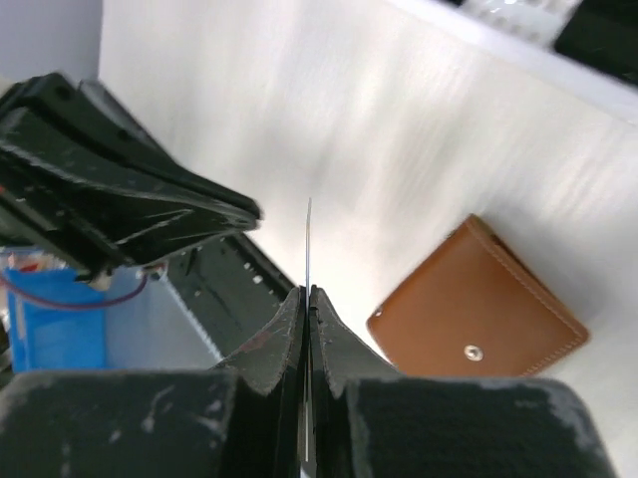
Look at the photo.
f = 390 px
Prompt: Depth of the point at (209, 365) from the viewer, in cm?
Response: 44 cm

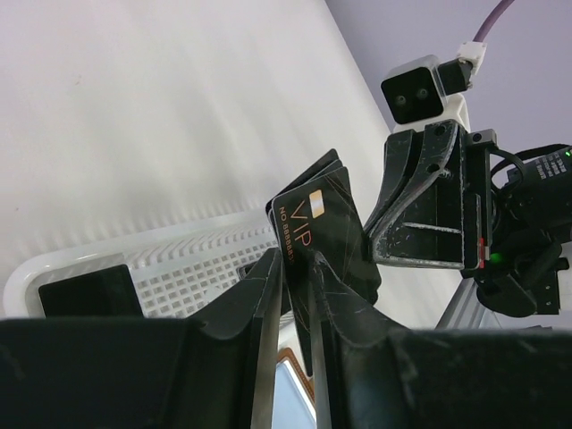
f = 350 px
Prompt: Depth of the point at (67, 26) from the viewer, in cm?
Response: 29 cm

